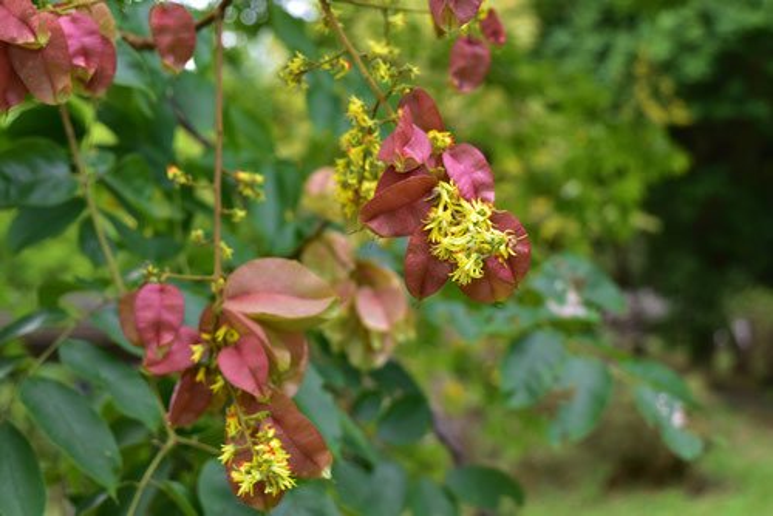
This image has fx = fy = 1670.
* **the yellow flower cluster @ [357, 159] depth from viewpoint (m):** 0.65
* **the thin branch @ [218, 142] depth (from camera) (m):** 0.71
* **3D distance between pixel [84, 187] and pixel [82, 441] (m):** 0.18
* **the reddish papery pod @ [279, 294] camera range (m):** 0.68
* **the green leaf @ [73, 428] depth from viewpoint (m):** 0.77
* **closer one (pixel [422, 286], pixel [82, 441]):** pixel [422, 286]
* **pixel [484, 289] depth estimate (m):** 0.60
